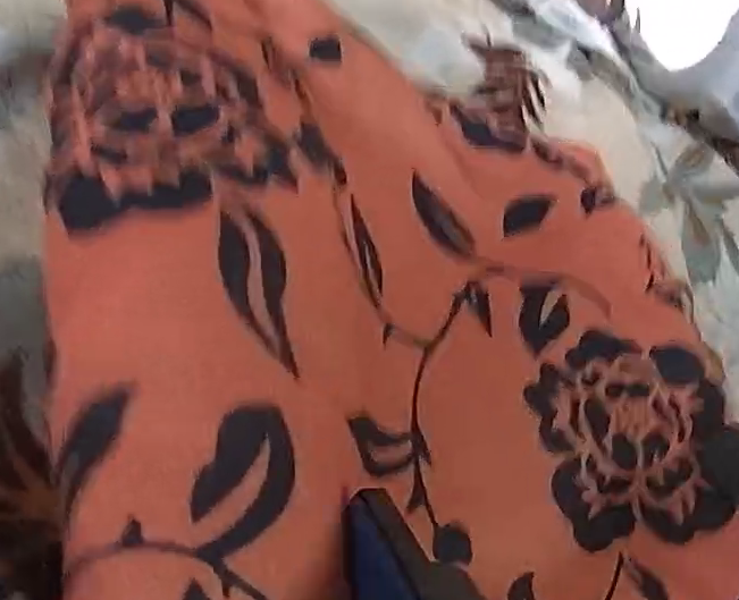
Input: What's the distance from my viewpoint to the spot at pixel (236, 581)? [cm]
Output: 9.9
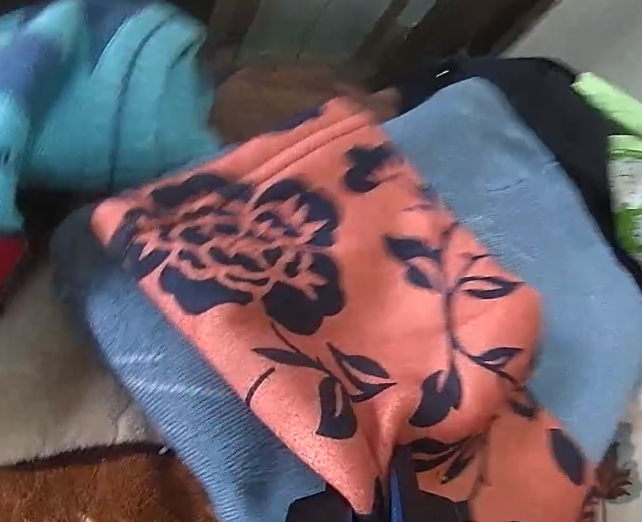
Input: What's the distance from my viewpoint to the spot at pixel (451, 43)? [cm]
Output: 77.0
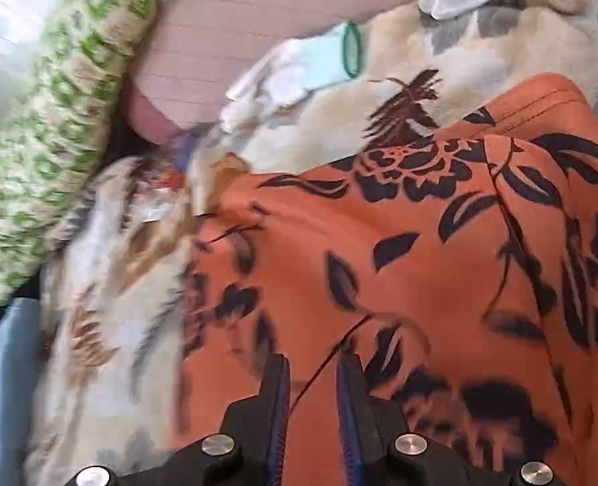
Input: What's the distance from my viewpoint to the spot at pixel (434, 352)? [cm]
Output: 12.6
